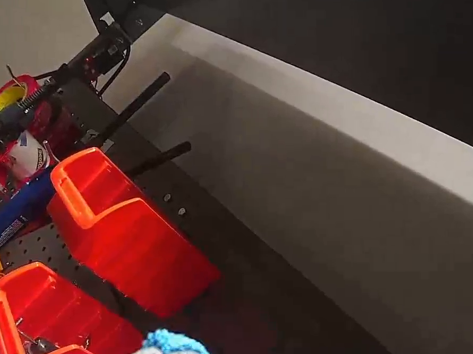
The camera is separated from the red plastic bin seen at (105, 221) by 15.6 in.
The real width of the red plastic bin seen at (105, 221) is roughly 2.9 in.
